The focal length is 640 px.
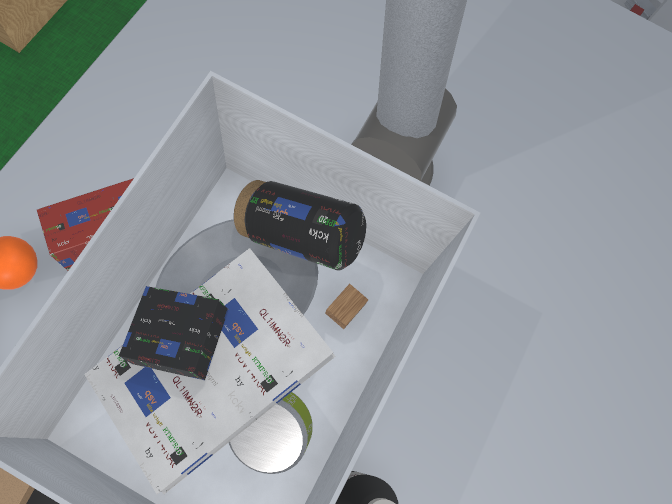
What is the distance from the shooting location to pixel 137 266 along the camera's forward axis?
0.705m

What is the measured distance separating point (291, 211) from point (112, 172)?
31.2 centimetres

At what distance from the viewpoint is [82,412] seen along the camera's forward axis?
2.384 ft

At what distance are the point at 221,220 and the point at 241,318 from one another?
0.737 feet

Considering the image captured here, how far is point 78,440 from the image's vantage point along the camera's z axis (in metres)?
0.717

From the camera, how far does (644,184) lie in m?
0.891

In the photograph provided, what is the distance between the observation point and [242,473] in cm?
72.5

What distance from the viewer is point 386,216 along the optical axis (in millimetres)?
717

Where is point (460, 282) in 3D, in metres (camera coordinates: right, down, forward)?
(0.160, 0.039, 0.822)

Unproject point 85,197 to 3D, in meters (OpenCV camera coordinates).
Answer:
(-0.289, -0.063, 0.726)

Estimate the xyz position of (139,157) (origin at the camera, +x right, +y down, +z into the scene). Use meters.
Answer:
(-0.259, -0.125, 0.830)

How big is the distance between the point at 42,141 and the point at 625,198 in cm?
78.6

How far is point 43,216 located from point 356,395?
0.419 metres

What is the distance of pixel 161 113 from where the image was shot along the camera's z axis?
852 millimetres

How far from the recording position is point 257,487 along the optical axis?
0.722m

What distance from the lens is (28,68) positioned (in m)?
1.765

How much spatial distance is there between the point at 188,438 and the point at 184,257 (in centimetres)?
22.0
